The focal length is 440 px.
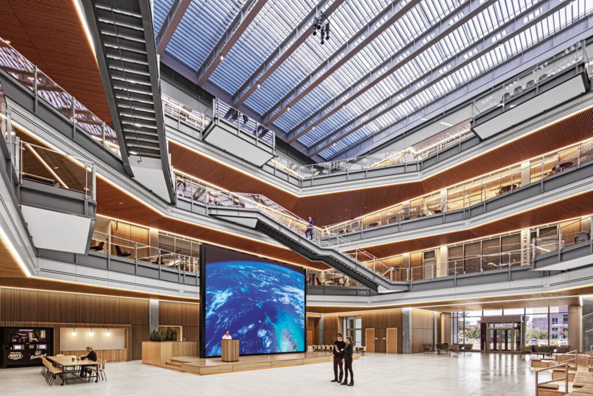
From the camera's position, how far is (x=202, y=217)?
27.1m

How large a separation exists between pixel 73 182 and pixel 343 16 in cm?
1938

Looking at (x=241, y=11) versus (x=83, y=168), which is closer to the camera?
(x=83, y=168)

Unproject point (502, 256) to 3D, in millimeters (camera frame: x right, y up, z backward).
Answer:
(11726, -3331, -25062)

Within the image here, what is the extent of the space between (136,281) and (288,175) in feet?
48.0

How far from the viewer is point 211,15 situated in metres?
26.3

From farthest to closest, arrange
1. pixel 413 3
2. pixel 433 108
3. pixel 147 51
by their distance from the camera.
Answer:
pixel 433 108
pixel 413 3
pixel 147 51

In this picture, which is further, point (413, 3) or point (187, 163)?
point (187, 163)

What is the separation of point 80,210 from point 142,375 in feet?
26.3

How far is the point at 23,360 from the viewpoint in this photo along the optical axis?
21750 millimetres

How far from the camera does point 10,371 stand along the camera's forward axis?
65.5 feet

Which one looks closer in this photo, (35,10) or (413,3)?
(35,10)

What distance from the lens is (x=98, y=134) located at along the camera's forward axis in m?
18.1

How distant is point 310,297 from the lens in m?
31.8

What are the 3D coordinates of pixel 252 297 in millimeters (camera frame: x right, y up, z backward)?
(-2268, -5137, -22828)

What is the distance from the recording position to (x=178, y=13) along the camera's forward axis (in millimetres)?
24016

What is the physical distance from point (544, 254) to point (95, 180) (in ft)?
66.7

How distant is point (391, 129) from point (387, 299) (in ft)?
49.8

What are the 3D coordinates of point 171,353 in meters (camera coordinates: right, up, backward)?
(-6.10, -7.55, -21.41)

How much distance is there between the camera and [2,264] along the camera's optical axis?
1277 centimetres

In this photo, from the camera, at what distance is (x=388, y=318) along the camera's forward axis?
112ft

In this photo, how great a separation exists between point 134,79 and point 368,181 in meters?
21.8

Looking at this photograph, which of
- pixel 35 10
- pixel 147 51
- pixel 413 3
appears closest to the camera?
pixel 147 51
